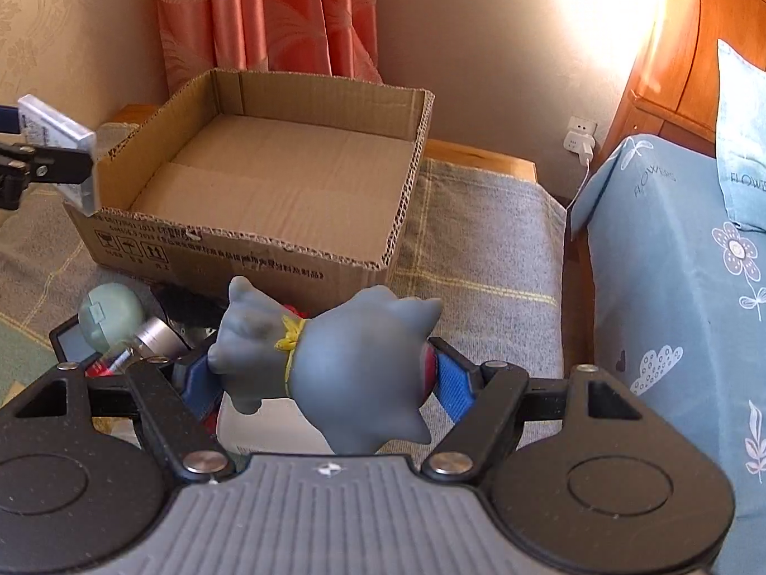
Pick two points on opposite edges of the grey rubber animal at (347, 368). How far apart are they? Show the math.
Physical size ≈ 6.5 cm
Opposite edges: (207, 357), (435, 376)
Apparent size = √((435 - 207)² + (376 - 357)²) = 229 px
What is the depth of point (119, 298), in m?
0.271
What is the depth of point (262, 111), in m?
0.461
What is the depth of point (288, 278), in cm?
25.5
